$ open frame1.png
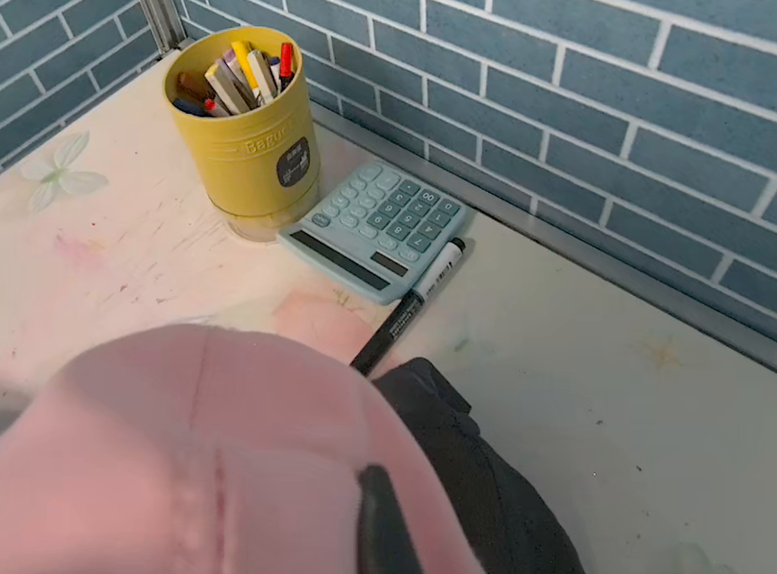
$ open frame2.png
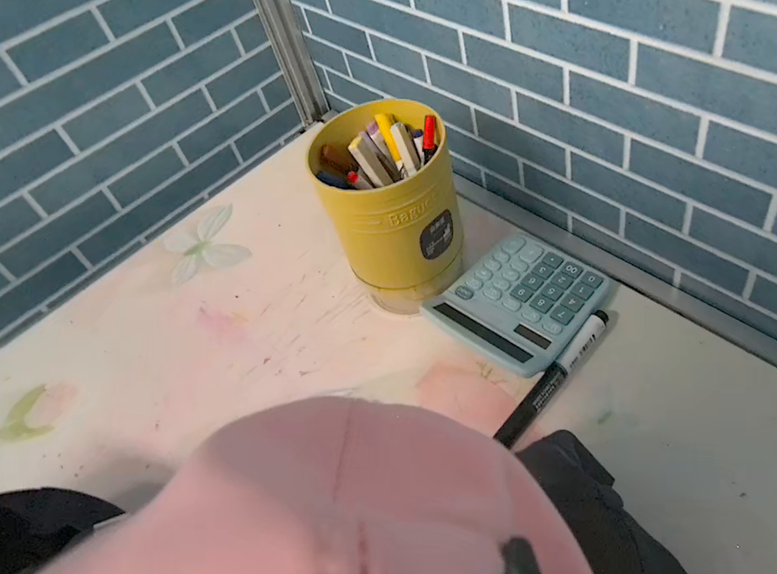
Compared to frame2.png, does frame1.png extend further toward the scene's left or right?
Right.
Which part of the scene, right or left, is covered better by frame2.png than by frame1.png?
Left.
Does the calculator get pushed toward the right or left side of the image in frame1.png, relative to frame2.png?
Left.
